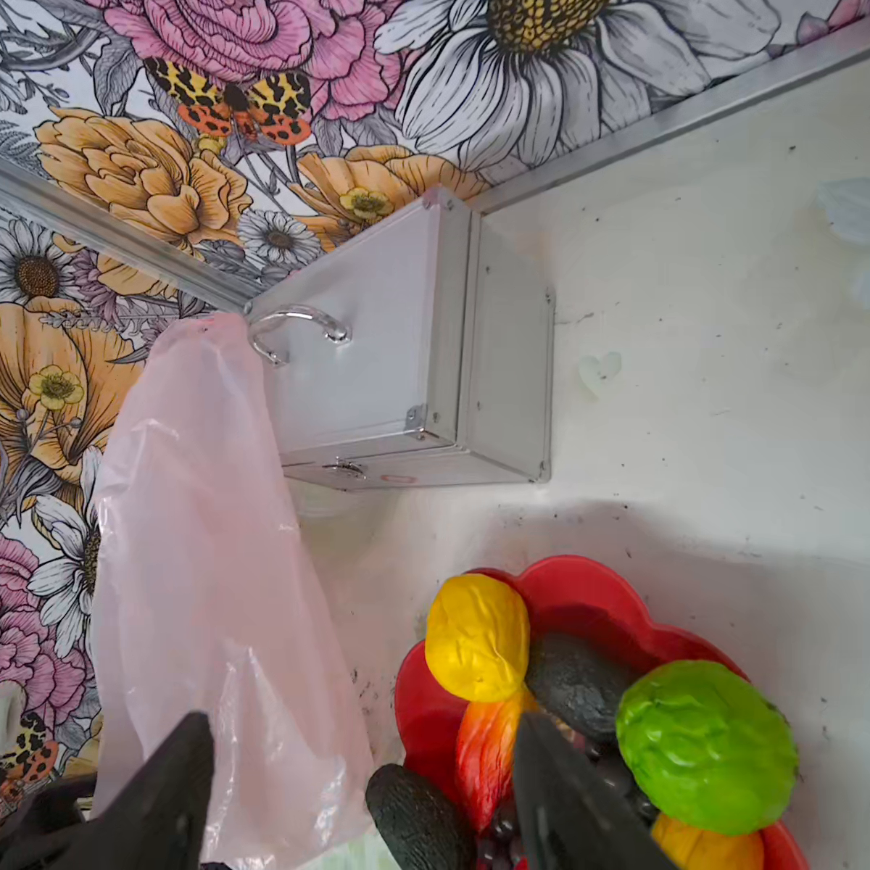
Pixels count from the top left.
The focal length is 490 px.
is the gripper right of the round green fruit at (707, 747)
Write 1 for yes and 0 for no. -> 0
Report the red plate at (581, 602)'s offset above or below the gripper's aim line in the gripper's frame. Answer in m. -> The gripper's vertical error to the red plate at (581, 602), expressed in its own frame, is 0.144 m down.
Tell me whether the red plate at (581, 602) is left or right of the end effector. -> Right, that's it.
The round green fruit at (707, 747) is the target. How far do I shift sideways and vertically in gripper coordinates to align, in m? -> The gripper should go 0.148 m right and 0.112 m down.
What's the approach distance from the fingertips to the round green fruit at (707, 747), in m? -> Around 0.074 m forward.
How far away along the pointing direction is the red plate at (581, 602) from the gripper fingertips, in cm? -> The red plate at (581, 602): 19.4 cm.
